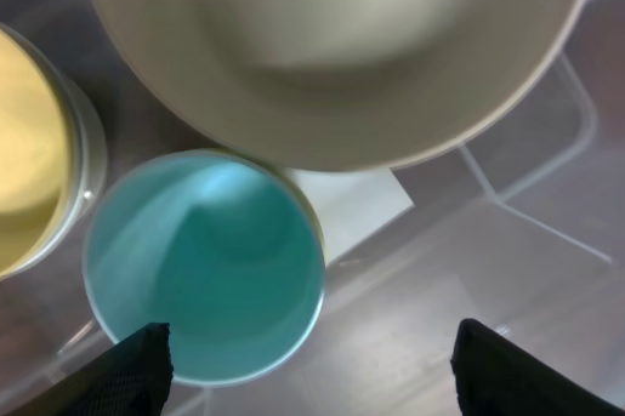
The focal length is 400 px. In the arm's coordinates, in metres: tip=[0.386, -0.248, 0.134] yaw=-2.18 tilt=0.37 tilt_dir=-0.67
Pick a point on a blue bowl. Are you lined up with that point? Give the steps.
Blue bowl: pixel (243, 269)
Going straight down, the gripper lands at: (297, 251)
Error right in the picture ~ -0.027 m
Error up in the picture ~ -0.009 m
Picture right, in the arm's axes = (cos(yaw), sin(yaw)) = (cos(-2.18), sin(-2.18)) = (-0.572, -0.820)
Picture up, in the arm's axes = (-sin(yaw), cos(yaw)) = (0.820, -0.572)
Move = error right * picture right + error up * picture up = -0.027 * (-0.572, -0.820) + (-0.009) * (0.820, -0.572) = (0.008, 0.027) m
New position = tip + move = (0.386, -0.248) + (0.008, 0.027) = (0.394, -0.221) m
Length of the move = sqrt(0.008**2 + 0.027**2) = 0.028 m
Lined up (within 0.02 m)? 0.028 >= 0.02, so no
